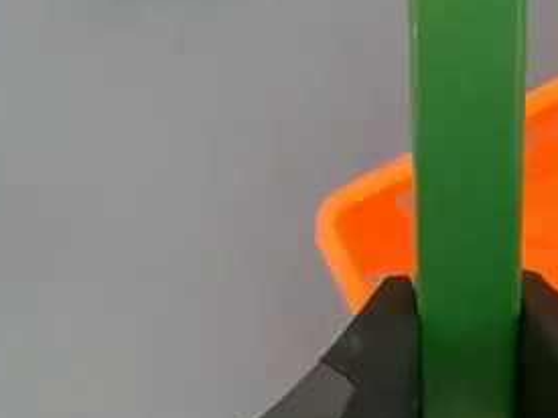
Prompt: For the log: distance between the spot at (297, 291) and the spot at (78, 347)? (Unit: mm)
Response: roughly 71 millimeters

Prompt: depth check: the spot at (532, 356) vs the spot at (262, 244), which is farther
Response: the spot at (262, 244)

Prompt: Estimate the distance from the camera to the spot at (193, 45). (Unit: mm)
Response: roughly 222 millimeters

